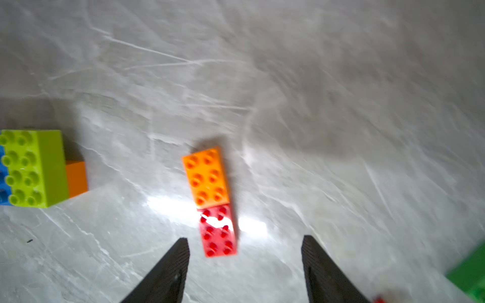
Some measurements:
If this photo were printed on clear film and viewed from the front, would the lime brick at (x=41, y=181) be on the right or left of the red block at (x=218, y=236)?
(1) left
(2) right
1
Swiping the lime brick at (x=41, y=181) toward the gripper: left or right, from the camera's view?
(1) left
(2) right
2
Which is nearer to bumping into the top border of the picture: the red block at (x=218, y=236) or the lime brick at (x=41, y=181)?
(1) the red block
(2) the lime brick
2
